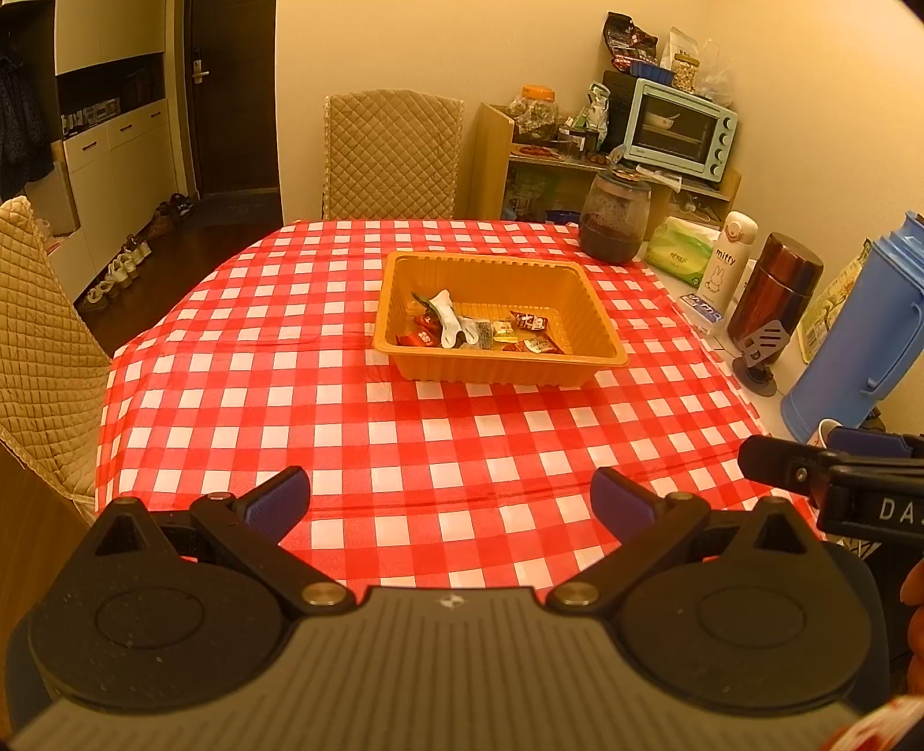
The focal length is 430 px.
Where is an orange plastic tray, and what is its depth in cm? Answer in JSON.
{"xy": [485, 285], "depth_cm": 58.9}
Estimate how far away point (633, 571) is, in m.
0.065
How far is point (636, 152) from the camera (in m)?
1.205
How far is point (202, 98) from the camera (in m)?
2.295
